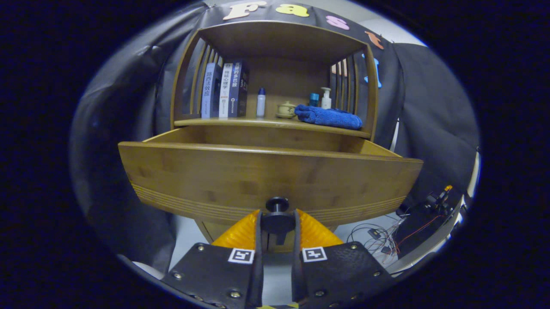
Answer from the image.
what's the real distance pixel 254,71 to pixel 355,183
I need it in mm. Answer in a sentence.
Answer:
I get 660 mm.
what's the real distance pixel 335,65 to pixel 246,208
I need it in mm. Answer in a sentence.
Answer:
I get 791 mm.
what's the real distance pixel 318,243 to pixel 198,123
I need it in mm. Answer in a sentence.
Answer:
I get 347 mm.
pixel 254,71 vs pixel 318,243, which is further away
Answer in a sentence.
Answer:
Pixel 254,71 is further.
From where this photo was taken, how far away is pixel 355,183? I need it in mm. Answer in a sentence.
Answer:
The depth is 156 mm.
If I'm looking through this camera, how far away is pixel 246,208? I need it in mm. Answer in a sentence.
Answer:
It's 159 mm away.
Estimate how far from the lens pixel 335,65 is. I need it in mm. Answer in a sentence.
Answer:
It's about 511 mm away.
